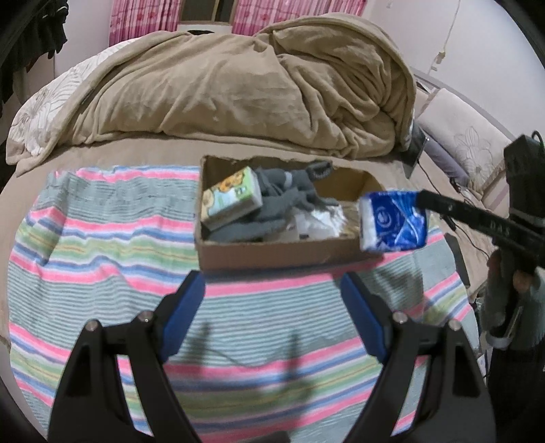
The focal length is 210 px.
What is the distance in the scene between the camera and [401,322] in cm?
6.7

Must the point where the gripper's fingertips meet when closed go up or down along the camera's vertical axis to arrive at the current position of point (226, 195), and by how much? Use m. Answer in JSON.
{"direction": "up", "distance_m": 0.059}

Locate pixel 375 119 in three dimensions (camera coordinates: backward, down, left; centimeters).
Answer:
(-50.2, -29.3, -30.3)

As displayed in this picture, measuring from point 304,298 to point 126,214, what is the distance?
0.26m

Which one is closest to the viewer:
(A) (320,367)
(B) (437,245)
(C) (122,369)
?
(C) (122,369)

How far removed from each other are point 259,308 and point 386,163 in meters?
0.66

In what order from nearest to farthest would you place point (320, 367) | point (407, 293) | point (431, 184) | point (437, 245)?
point (320, 367), point (407, 293), point (437, 245), point (431, 184)

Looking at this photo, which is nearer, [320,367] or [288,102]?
[320,367]

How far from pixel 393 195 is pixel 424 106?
5.207 feet

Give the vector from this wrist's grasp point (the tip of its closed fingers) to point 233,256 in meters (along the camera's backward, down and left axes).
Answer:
(-0.060, -0.001, 0.035)

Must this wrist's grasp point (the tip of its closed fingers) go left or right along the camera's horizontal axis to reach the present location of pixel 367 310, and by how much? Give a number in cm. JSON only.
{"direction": "right", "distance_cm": 4.4}

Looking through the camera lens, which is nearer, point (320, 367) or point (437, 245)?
point (320, 367)

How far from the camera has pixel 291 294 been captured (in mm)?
221

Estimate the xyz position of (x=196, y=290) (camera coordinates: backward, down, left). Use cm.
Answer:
(-10.4, 3.8, 4.1)

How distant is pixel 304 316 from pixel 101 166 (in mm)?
431

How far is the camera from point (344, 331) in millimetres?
207

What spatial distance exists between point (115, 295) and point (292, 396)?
20.9 centimetres

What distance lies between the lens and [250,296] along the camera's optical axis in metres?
0.21

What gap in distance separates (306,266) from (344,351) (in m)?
0.12

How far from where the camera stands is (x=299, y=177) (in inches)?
10.23

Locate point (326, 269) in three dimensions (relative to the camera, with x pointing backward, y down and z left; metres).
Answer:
(-0.252, 0.062, -0.070)

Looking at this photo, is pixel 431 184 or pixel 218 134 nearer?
pixel 218 134

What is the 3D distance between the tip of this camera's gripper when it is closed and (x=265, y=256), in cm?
7.0

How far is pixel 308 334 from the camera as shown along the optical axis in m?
0.20

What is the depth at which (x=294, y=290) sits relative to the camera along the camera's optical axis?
0.740 ft

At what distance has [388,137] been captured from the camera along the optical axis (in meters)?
0.54

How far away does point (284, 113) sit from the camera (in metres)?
0.41
